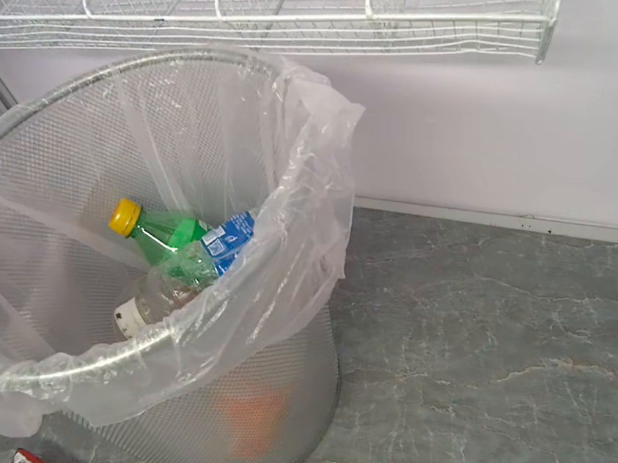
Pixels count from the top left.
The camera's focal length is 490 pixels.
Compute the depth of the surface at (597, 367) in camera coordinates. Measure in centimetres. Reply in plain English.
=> From the lens, the surface at (597, 367) is about 45.8 cm away.
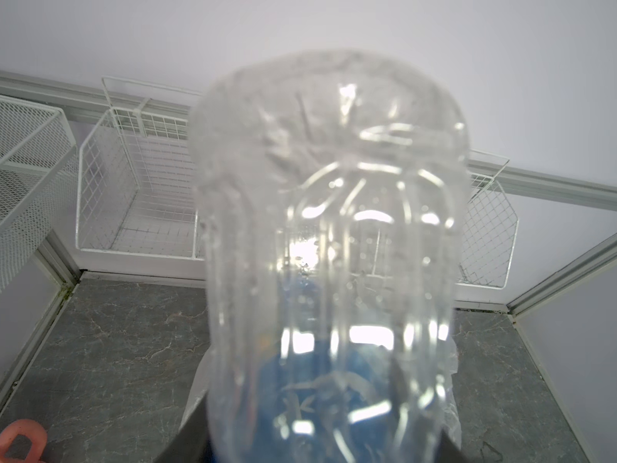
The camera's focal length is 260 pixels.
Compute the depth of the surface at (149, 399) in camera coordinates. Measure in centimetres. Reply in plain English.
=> From the lens, the surface at (149, 399) is about 46.3 cm away.
